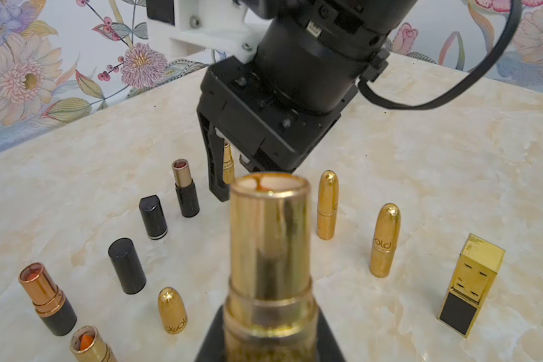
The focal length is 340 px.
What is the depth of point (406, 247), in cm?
33.1
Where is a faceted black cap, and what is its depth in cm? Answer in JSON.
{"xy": [153, 218], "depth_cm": 33.8}
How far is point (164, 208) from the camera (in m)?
0.39
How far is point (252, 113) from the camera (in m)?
0.18
